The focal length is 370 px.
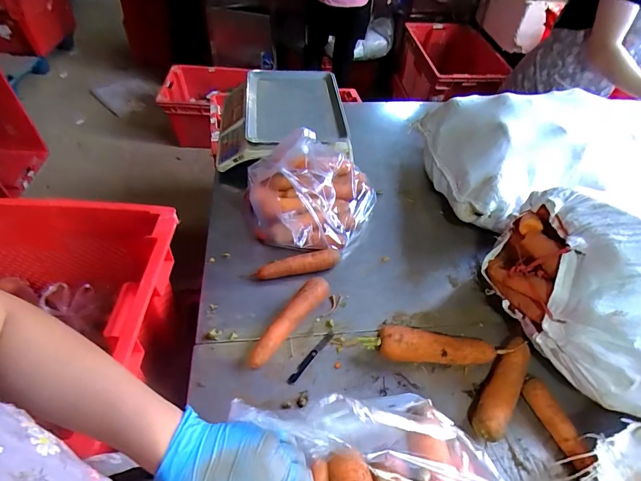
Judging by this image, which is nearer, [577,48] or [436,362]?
[436,362]

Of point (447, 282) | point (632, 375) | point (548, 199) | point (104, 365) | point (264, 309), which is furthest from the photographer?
point (447, 282)

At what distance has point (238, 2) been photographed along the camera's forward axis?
5.868ft

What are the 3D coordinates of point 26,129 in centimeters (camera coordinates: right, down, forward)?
(-153.6, -58.1, 194.8)

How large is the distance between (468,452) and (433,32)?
229.7 centimetres

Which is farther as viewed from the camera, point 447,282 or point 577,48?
point 577,48

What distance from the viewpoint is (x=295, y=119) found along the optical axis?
3.826 ft

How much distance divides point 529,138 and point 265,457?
2.405 feet

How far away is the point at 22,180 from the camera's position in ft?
6.294

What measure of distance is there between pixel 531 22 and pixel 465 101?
4.441ft

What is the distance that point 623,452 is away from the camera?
0.485 meters

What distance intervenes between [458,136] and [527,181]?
189mm

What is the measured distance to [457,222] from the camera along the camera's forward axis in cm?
86.2

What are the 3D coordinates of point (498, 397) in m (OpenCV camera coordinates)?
(0.271, 0.239, 0.568)

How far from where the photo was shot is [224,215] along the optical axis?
821 millimetres

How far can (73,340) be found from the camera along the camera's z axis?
0.361 m

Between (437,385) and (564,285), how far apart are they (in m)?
0.254

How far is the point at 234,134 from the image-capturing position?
94.1cm

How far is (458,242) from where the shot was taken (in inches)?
32.45

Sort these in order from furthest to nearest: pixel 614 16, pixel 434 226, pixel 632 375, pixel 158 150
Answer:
1. pixel 158 150
2. pixel 614 16
3. pixel 434 226
4. pixel 632 375

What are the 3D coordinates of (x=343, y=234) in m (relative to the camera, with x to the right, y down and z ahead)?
(0.048, -0.013, 0.770)

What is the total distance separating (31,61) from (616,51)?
2.832m

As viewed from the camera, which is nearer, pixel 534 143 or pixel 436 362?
pixel 436 362
